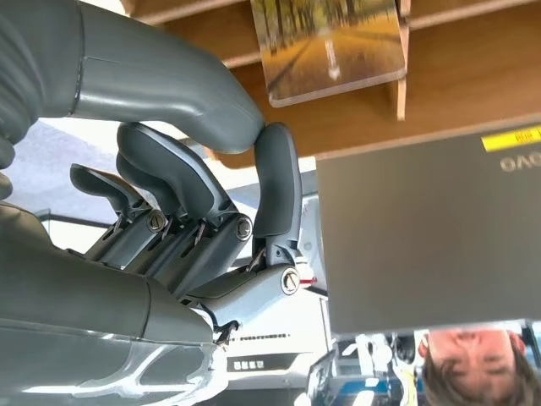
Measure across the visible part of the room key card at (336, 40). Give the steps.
True size ≈ 6.1 cm
Edge pixels: (260, 55), (405, 27)
Size in the image = √((405 - 260)² + (55 - 27)²) = 148 px
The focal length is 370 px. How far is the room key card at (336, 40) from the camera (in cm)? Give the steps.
Depth = focal length × true size / size in the image = 370 × 6.1 / 148 = 15.2 cm
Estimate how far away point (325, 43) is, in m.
0.157
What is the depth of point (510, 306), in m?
0.243
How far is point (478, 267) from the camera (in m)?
0.262
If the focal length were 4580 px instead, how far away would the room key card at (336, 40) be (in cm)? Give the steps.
Depth = focal length × true size / size in the image = 4580 × 6.1 / 148 = 188.8 cm
